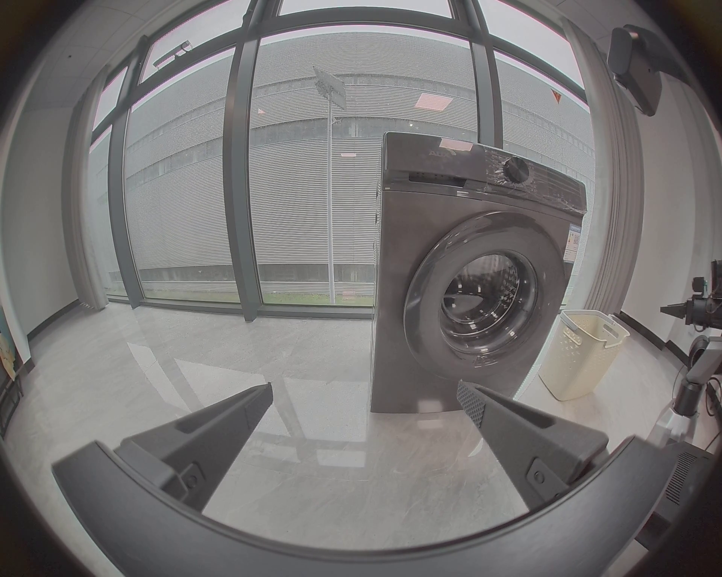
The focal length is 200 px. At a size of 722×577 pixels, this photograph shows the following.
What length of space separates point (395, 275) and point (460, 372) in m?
0.38

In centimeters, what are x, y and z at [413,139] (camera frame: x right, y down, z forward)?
(10.4, -28.9, 31.6)

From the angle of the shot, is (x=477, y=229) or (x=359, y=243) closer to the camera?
(x=477, y=229)

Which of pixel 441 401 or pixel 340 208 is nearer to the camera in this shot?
pixel 441 401

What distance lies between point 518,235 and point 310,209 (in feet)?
3.38

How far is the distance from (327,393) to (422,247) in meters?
0.66

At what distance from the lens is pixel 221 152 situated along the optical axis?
89.8cm

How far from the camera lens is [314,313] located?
1.26m

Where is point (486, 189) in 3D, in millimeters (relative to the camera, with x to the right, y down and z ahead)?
(260, -203, 335)

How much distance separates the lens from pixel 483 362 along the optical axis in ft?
1.70

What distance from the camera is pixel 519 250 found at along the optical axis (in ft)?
1.28

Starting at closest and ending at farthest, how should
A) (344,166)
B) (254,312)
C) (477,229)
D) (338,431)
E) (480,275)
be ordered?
(477,229) < (480,275) < (338,431) < (344,166) < (254,312)

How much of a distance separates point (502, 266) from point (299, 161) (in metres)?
1.12

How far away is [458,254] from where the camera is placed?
403 millimetres

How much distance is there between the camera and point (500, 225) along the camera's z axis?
1.220 ft

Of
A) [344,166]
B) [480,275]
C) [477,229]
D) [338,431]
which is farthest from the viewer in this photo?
[344,166]

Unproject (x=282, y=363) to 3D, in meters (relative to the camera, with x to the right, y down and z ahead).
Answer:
(-0.375, 0.368, 0.866)

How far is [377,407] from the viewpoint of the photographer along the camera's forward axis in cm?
60.7

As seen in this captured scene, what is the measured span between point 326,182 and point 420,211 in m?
0.85

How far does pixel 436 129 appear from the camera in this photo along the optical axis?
2.894ft

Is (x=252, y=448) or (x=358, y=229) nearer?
(x=252, y=448)

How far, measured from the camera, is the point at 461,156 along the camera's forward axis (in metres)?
0.32

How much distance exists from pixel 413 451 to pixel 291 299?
3.711 ft
